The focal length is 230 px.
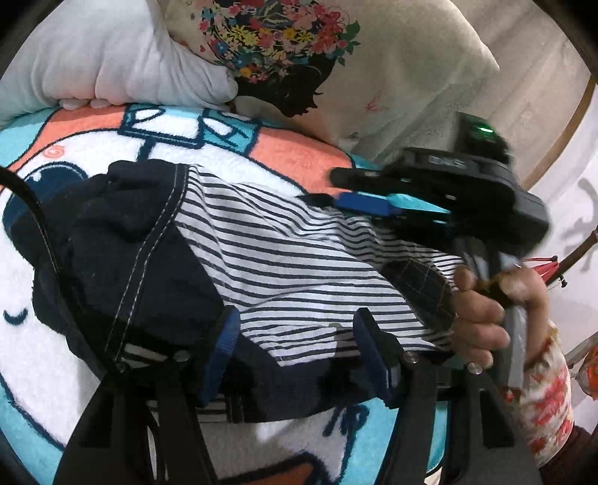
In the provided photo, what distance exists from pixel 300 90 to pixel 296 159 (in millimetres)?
81

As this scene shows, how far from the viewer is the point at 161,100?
0.19 m

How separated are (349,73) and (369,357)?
0.25m

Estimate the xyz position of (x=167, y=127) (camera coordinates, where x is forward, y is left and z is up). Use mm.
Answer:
(187, 135, 128)

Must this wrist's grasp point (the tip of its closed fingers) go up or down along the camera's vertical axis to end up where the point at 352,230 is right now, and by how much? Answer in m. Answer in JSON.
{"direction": "up", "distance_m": 0.052}

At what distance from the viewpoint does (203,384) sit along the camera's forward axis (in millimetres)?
64

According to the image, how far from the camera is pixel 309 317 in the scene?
0.13 meters

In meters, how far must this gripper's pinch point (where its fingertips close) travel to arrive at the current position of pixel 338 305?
0.03

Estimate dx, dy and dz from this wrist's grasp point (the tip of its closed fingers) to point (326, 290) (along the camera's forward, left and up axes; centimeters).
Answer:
(1.4, -1.9, 0.9)

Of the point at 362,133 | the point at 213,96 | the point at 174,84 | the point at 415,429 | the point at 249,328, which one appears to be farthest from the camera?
the point at 362,133

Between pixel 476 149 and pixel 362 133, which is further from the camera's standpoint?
pixel 362 133

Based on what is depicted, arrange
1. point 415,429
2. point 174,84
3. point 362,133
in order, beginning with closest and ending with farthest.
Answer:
point 415,429
point 174,84
point 362,133

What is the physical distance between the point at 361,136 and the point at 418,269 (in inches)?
8.79

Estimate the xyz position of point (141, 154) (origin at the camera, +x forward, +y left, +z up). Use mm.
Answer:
(156, 138, 85)

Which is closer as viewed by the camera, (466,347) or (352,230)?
(466,347)

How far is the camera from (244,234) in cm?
13.2

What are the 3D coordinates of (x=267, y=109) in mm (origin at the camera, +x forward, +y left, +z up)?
(241, 36, 171)

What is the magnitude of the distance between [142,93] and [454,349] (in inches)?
15.10

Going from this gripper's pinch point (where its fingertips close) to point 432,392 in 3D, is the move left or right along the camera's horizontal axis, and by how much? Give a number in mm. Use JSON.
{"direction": "right", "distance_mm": 43}

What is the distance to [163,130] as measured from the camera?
183 mm

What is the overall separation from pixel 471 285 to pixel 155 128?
0.31m

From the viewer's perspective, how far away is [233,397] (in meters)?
0.09

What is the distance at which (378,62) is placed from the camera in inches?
6.47

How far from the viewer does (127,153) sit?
15.0cm

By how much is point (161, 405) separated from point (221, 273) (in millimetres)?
81

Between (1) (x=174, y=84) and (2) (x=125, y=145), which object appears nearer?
(2) (x=125, y=145)

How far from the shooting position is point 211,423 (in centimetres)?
8.2
